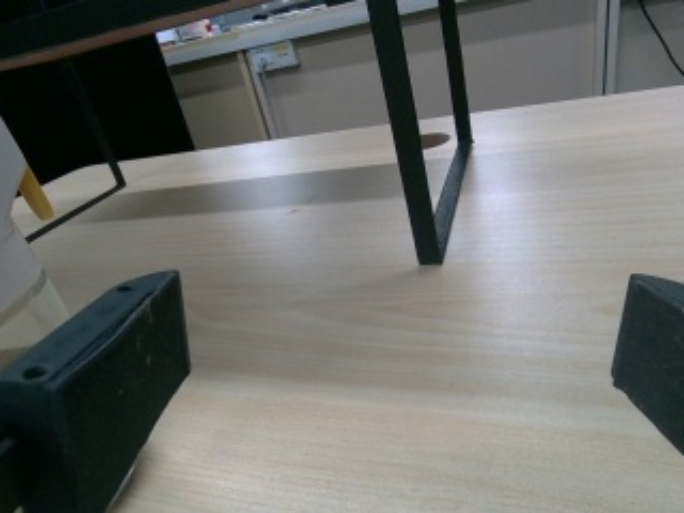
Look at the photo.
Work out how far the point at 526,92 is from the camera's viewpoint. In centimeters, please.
139.4 centimeters
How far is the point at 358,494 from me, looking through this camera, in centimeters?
16.9 centimeters
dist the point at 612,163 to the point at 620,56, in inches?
47.6 inches
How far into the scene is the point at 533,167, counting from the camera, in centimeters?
40.5 centimeters
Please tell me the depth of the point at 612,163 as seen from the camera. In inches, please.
14.9 inches
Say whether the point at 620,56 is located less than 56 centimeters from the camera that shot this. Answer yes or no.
no
